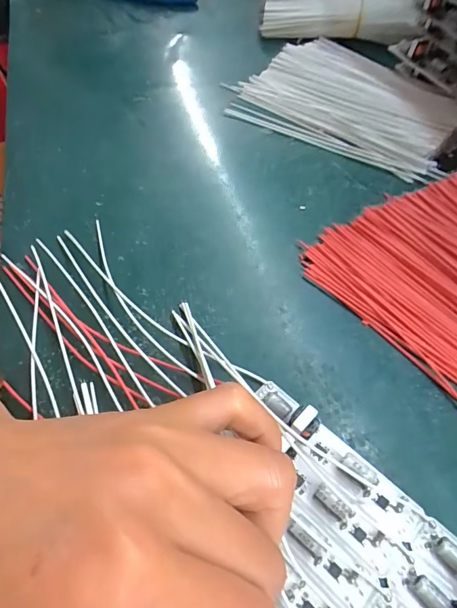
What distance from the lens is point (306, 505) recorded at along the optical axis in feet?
0.49

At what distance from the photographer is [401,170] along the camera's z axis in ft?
0.81

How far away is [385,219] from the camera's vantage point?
0.707ft

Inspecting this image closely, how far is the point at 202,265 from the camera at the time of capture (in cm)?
21.0

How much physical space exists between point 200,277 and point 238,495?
116 mm

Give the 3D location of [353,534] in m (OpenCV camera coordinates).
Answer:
(0.045, 0.083, 0.145)

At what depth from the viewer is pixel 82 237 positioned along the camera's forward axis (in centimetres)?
22.0

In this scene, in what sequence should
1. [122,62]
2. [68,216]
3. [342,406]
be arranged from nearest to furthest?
1. [342,406]
2. [68,216]
3. [122,62]

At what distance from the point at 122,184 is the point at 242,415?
174 mm

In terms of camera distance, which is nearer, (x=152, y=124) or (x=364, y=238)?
(x=364, y=238)

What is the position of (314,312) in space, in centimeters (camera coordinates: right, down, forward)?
(4.2, 0.4, 20.0)

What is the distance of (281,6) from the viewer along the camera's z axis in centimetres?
31.8

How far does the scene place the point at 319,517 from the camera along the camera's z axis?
149mm

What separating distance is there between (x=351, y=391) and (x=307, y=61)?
0.24m

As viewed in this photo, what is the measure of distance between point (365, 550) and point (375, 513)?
13 mm

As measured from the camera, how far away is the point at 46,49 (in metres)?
0.35

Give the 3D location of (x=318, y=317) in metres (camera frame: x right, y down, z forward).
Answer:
(0.044, 0.007, 0.198)

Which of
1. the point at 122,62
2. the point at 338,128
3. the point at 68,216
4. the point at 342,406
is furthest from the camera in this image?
the point at 122,62

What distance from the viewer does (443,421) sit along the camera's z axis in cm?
16.9

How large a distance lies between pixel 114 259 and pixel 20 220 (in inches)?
2.59

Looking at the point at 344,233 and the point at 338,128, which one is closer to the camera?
the point at 344,233

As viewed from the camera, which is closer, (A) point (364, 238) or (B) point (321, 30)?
(A) point (364, 238)

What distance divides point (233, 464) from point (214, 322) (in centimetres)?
8.9
